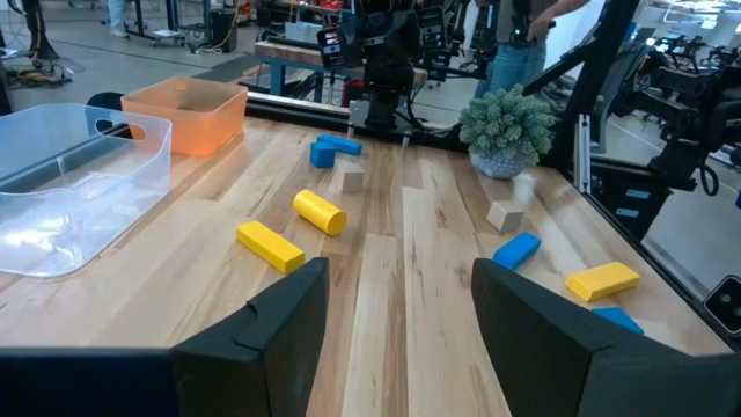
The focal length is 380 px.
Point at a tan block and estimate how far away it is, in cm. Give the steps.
Location: (505, 216)
Edge pixels: (489, 210), (520, 223)
Apparent size = sqrt((520 - 489)^2 + (223 - 210)^2) = 34 px
True size: about 4.2 cm
Distance from the camera = focal length * true size / apparent size = 380 * 4.2 / 34 = 46.9 cm
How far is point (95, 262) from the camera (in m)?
0.325
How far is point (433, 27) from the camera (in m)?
0.539
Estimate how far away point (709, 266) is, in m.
1.787
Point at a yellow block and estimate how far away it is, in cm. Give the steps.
Location: (608, 278)
Edge pixels: (598, 266), (606, 294)
Apparent size = sqrt((606 - 598)^2 + (294 - 266)^2) = 29 px
True size: about 3.3 cm
Distance from the camera = focal length * true size / apparent size = 380 * 3.3 / 29 = 43.2 cm
